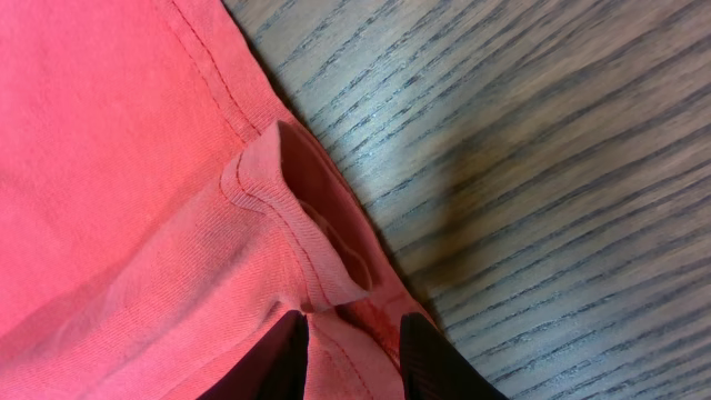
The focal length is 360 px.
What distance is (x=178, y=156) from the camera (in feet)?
0.396

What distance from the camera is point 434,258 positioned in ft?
0.356

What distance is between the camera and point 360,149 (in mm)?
108

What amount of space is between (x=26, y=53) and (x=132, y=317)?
0.102m

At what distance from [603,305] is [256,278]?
0.101 meters

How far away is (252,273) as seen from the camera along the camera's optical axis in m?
0.110

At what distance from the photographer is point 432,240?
108 mm

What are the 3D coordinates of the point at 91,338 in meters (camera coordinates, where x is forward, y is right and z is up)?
(0.118, -0.086, -0.046)

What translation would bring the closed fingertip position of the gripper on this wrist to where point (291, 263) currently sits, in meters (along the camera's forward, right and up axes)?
(0.013, -0.018, 0.015)

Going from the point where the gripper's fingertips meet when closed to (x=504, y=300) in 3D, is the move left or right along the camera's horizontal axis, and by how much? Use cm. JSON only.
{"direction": "right", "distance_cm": 4.5}

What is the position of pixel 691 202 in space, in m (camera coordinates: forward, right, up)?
(0.092, 0.087, -0.001)

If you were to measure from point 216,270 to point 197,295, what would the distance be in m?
0.011

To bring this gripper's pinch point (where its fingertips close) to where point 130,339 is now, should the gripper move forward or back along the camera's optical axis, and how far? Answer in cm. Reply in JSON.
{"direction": "forward", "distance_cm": 2.1}

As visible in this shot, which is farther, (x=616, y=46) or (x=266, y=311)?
(x=266, y=311)

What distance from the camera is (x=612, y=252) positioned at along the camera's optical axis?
3.85 inches

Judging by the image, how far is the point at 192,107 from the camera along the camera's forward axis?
4.59 inches

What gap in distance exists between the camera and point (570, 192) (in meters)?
0.098

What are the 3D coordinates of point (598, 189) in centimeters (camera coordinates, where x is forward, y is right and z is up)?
(9.6, 6.6, 0.2)

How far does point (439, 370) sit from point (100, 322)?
0.111 meters

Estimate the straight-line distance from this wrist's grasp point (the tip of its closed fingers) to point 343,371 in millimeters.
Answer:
30

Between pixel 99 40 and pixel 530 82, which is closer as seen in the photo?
pixel 530 82

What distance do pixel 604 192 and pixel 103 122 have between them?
16.0cm

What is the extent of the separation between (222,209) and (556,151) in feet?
0.302

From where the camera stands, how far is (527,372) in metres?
0.108
